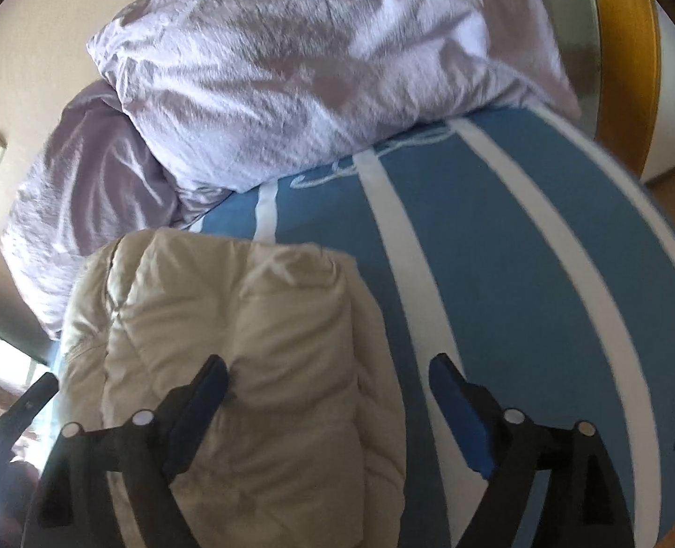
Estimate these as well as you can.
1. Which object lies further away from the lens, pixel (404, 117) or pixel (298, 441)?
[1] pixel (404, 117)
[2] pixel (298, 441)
[1]
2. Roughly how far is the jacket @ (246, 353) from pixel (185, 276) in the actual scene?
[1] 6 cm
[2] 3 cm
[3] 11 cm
[1]
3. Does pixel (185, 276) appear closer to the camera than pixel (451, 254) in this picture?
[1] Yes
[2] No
[1]
